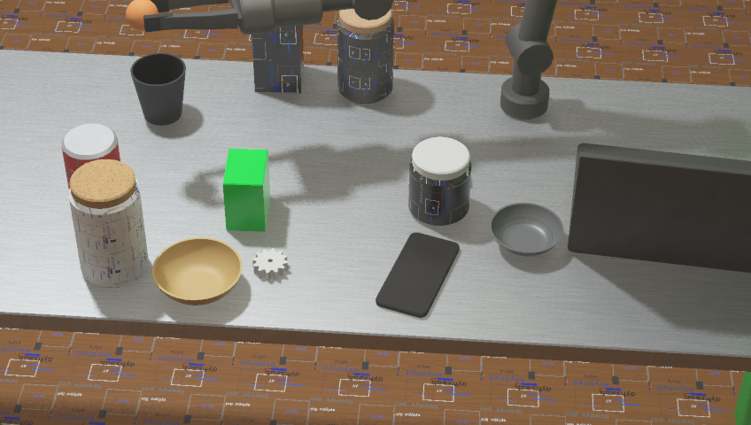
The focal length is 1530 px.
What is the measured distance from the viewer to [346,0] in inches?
80.49

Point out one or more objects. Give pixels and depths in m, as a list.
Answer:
- phone [417, 274]: 1.986 m
- bowl [526, 228]: 2.060 m

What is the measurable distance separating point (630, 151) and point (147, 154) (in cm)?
68.7

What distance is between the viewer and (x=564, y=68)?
359.3 cm

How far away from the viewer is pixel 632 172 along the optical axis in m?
1.87

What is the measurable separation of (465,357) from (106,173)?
116.7cm

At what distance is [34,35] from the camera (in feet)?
12.04

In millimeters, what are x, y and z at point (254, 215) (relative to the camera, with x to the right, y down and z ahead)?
(-161, 4, 2036)

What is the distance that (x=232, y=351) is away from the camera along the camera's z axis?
2.91 m

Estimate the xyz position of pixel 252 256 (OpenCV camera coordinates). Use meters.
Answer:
(-0.162, 0.058, 2.021)

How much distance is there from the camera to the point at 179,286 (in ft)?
6.47

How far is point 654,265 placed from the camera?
6.612 ft

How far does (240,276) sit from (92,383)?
0.96 metres

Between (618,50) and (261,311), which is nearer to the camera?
(261,311)

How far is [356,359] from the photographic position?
2.90 metres

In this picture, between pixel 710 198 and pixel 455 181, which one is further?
pixel 455 181

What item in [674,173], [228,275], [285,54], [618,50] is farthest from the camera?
[618,50]

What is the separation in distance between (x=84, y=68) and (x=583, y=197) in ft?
2.73
